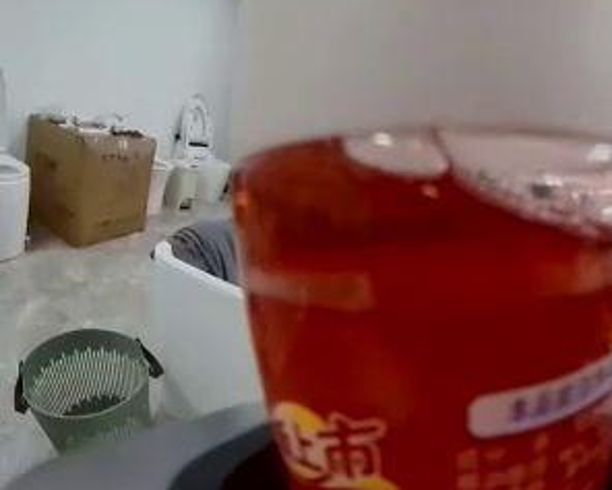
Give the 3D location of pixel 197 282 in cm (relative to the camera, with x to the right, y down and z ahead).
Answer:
(-26.8, 9.0, 80.7)

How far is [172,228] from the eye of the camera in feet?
8.34

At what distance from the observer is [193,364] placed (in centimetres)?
89.9

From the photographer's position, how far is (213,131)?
3.71 metres

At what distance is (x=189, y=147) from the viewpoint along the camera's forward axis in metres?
3.23

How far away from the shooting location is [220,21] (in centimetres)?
299.0

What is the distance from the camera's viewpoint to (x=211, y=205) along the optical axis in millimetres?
3249

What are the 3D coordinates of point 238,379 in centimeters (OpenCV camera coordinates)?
(-19.1, 34.9, 83.6)

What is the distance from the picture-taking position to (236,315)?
2.549 feet

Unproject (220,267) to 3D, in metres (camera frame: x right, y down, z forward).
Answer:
(-0.276, 0.072, 1.058)

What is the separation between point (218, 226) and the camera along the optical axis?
1114 mm

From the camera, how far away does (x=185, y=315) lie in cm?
85.8
